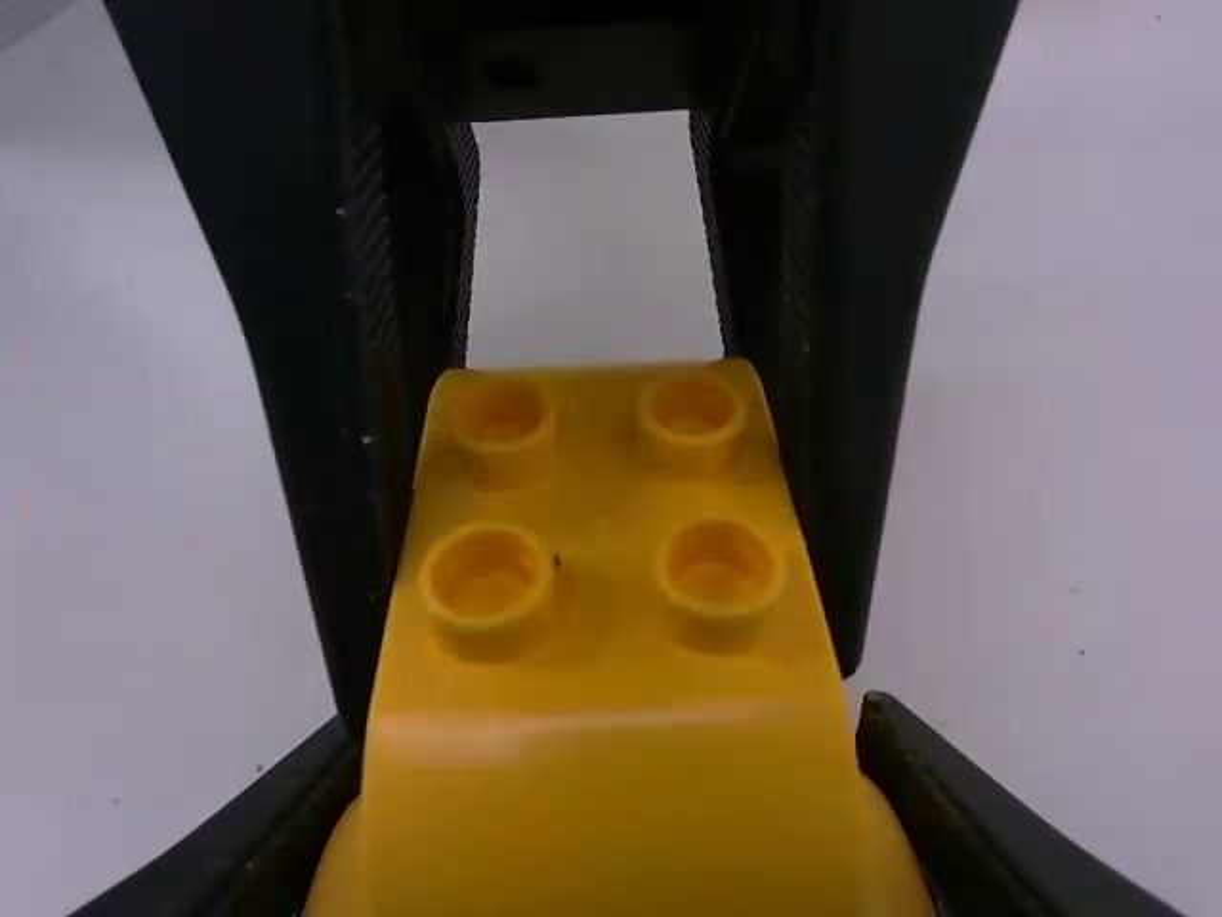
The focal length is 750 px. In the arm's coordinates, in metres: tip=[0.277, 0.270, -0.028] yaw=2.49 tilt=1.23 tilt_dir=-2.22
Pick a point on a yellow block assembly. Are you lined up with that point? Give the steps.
Yellow block assembly: pixel (608, 736)
Going straight down, the gripper lands at: (618, 742)
Offset right in the picture ≈ -0.001 m
Offset up in the picture ≈ -0.021 m
Picture right, in the arm's axes = (cos(yaw), sin(yaw)) = (cos(2.49), sin(2.49)) = (-0.795, 0.606)
Picture up, in the arm's axes = (-sin(yaw), cos(yaw)) = (-0.606, -0.795)
Move = offset right × picture right + offset up × picture up = -0.001 × (-0.795, 0.606) + (-0.021) × (-0.606, -0.795) = (0.014, 0.016) m
Goal = tip + move = (0.277, 0.270) + (0.014, 0.016) = (0.291, 0.286) m
Distance to move = √(0.014² + 0.016²) = 0.021 m
Lined up (within 0.02 m)? 0.021 ≥ 0.02, so no
